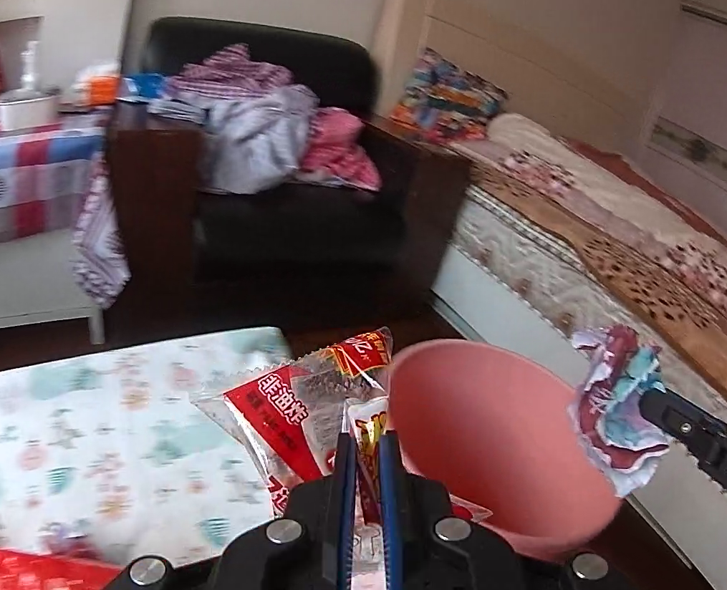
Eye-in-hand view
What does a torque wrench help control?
How tightly a bolt is turned
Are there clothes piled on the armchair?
Yes, there are clothes piled on the armchair.
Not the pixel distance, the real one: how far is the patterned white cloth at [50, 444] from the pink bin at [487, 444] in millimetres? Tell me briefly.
Best guess: 415mm.
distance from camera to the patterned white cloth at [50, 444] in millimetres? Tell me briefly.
I'd say 247mm.
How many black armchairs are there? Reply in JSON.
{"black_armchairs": 1}
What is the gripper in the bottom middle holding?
A red and clear plastic wrapper
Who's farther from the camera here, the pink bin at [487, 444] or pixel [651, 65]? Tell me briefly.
Pixel [651, 65], by depth.
